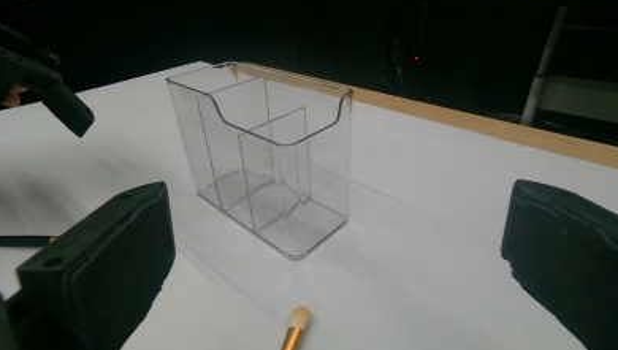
Question: When you look at this picture and think about how far things are from the camera, which would you say is nearer, point (95,155) or point (436,241)?
Answer: Point (436,241) is nearer the lens.

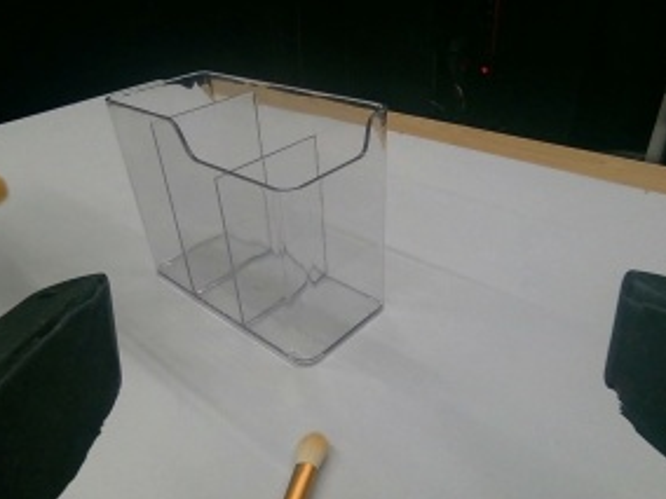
Question: When you look at this picture and think about how far things are from the camera, which would you say is nearer, point (601,55) or point (50,62)?
Answer: Point (50,62) is nearer the lens.

